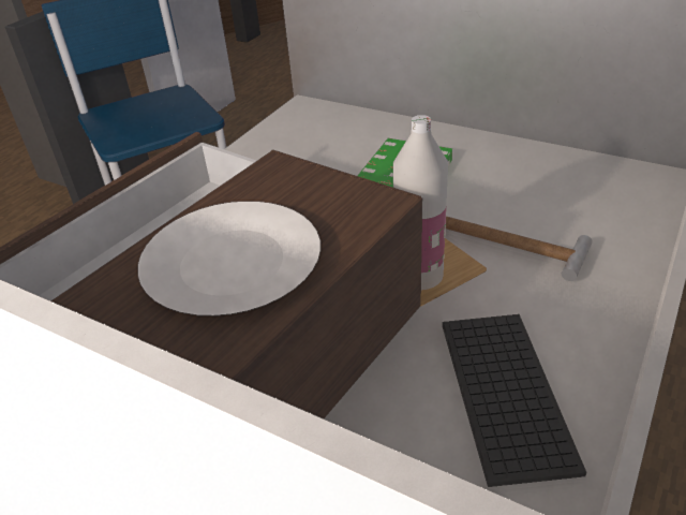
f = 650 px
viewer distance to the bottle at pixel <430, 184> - 102.2 cm.
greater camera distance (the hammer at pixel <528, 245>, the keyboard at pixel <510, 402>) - The hammer.
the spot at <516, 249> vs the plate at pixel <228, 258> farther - The spot at <516, 249>.
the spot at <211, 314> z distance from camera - 78.4 cm.
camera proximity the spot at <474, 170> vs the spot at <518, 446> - The spot at <518, 446>.
